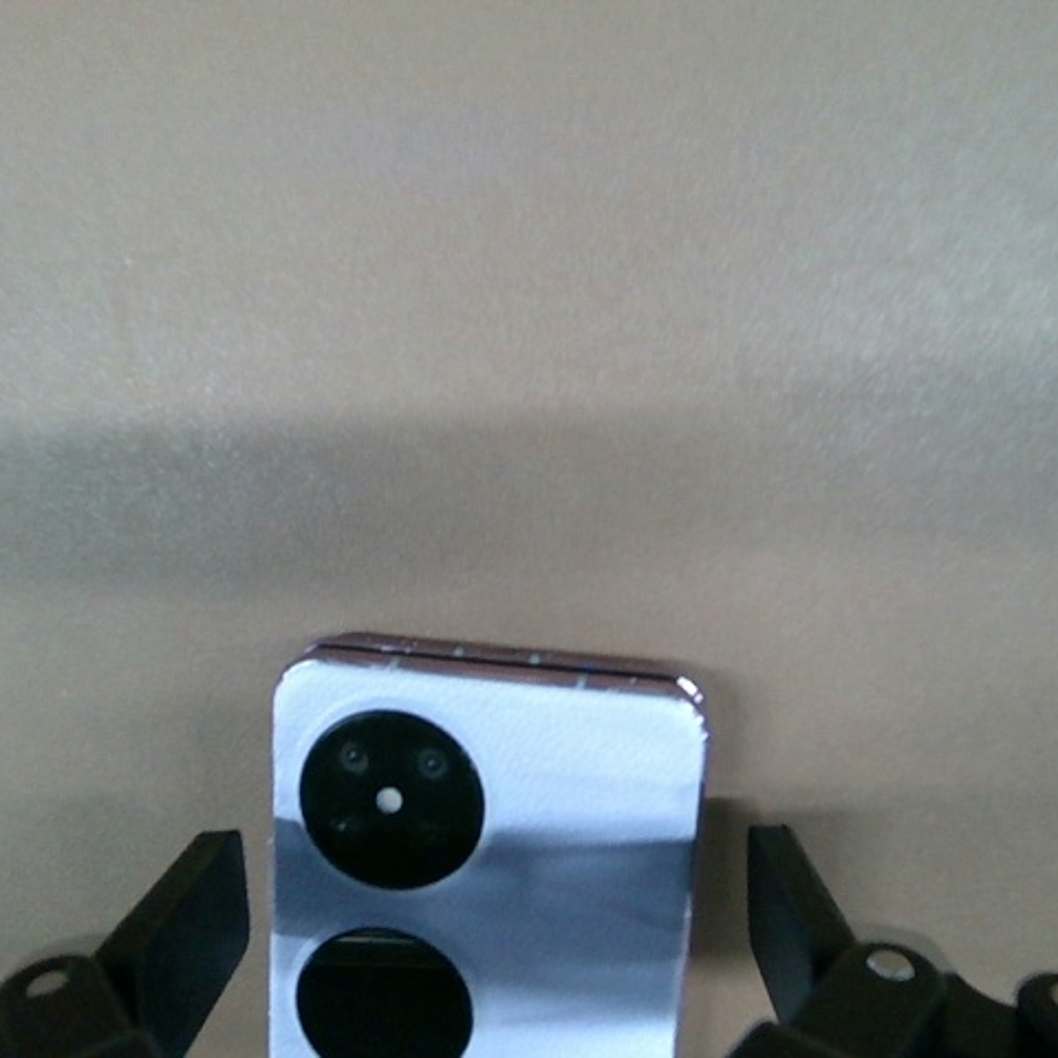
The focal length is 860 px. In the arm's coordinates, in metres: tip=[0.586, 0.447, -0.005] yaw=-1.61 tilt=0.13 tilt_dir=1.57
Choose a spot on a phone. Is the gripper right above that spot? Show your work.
Phone: at (490, 847)
Spot straight below the gripper: (498, 842)
Error right in the image: about 0.004 m
Error up in the image: about 0.011 m
Image right, in the arm's axes = (cos(yaw), sin(yaw)) = (cos(-1.61), sin(-1.61)) = (-0.039, -0.999)
Image up, in the arm's axes = (-sin(yaw), cos(yaw)) = (0.999, -0.039)
Move = error right * image right + error up * image up = 0.004 * (-0.039, -0.999) + 0.011 * (0.999, -0.039) = (0.011, -0.004) m
New position = tip + move = (0.586, 0.447) + (0.011, -0.004) = (0.597, 0.443) m
Length of the move = sqrt(0.011^2 + (-0.004)^2) = 0.012 m
Lined up (within 0.02 m)? 0.012 < 0.02, so yes
